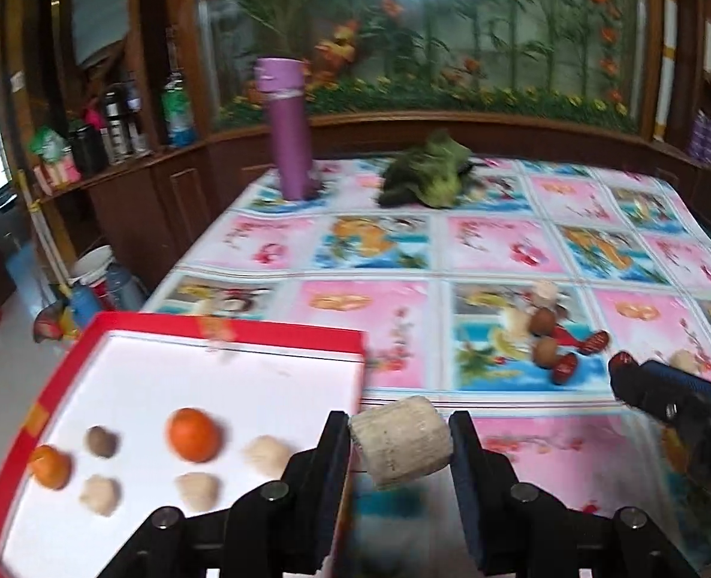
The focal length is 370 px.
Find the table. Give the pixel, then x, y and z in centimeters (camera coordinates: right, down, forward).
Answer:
(551, 211), at (26.1, -11.1, 44.3)

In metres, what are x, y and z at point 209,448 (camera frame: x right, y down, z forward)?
(-0.088, 0.090, 0.189)

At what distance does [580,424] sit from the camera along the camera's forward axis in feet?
0.634

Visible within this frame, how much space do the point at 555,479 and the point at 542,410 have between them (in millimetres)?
51

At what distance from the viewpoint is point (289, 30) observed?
42.24 inches

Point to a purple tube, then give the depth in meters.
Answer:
(288, 128), 0.473 meters

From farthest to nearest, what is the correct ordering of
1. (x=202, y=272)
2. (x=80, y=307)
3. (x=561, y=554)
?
(x=80, y=307) → (x=202, y=272) → (x=561, y=554)

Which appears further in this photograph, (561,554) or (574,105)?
(574,105)

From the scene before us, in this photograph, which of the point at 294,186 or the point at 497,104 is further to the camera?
the point at 497,104

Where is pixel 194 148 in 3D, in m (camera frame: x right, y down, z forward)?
(-0.625, -0.547, 1.256)

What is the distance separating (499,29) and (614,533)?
1446 millimetres

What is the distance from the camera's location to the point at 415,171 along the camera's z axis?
16.51 inches

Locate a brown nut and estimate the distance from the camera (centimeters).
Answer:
[101,442], 18.8 centimeters

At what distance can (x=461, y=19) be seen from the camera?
1004 millimetres

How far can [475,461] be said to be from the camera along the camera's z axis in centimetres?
8.3

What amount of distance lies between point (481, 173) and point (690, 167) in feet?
3.814

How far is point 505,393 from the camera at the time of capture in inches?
8.83

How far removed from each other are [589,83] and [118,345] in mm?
1573

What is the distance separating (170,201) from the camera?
51.32 inches

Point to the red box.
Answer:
(50, 391)

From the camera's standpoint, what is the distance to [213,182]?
4.525 ft
